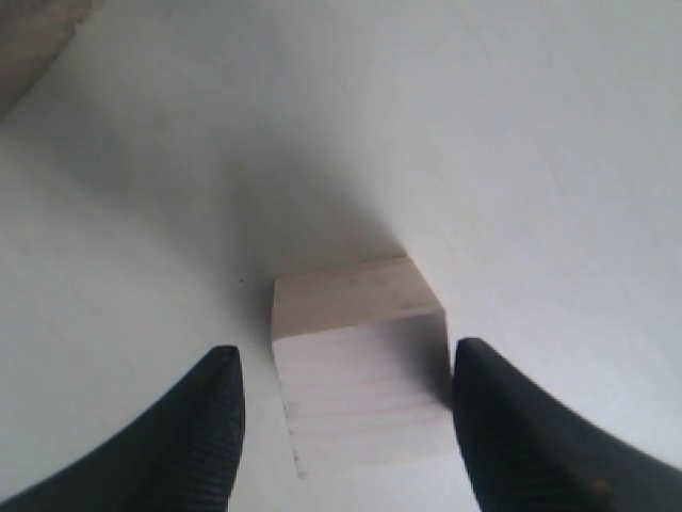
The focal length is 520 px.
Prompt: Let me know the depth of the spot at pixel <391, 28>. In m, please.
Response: 0.136

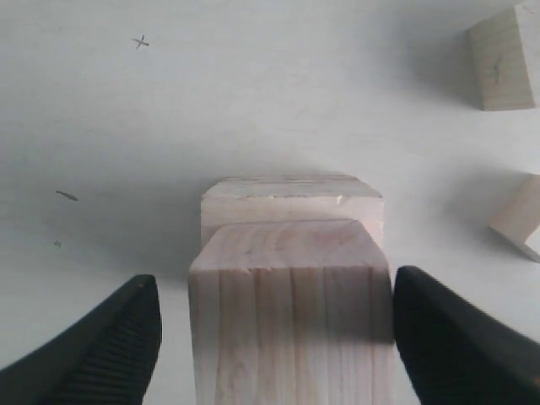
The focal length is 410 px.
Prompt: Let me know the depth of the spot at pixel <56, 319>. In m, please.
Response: 0.274

